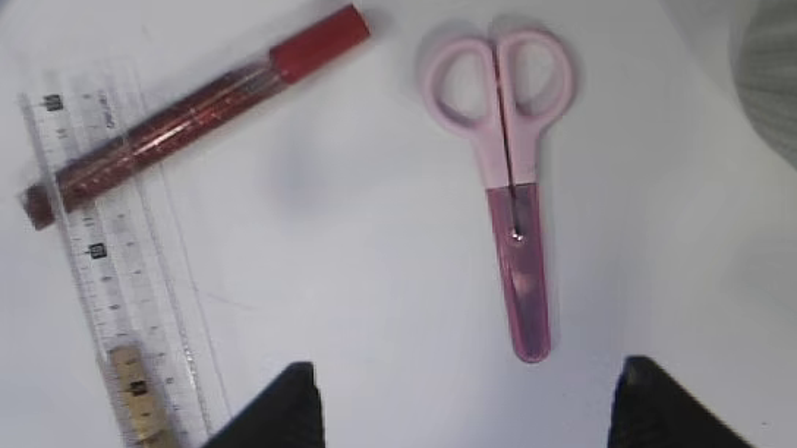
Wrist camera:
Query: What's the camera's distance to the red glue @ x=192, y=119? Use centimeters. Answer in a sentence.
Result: The depth of the red glue @ x=192, y=119 is 24.0 centimeters.
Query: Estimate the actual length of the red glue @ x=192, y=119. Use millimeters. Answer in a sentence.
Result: The longest visible dimension of the red glue @ x=192, y=119 is 118 millimeters.
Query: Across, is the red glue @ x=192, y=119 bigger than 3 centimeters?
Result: Nope.
